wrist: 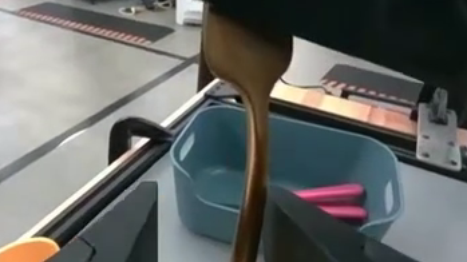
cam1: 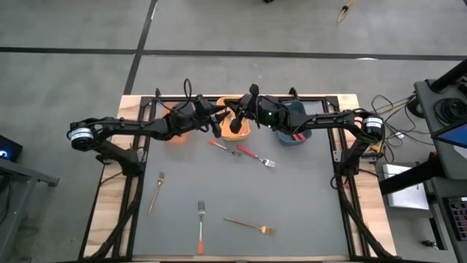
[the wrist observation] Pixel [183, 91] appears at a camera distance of 2.57 m.
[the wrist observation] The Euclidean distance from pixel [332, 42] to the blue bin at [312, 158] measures 0.41 m.
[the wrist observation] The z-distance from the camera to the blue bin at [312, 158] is 0.49 m.
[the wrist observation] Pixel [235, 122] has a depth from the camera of 0.50 m.
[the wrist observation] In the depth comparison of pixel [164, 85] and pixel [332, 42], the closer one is pixel [332, 42].
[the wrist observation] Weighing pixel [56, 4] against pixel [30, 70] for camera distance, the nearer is pixel [30, 70].
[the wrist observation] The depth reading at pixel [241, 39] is 0.08 m.
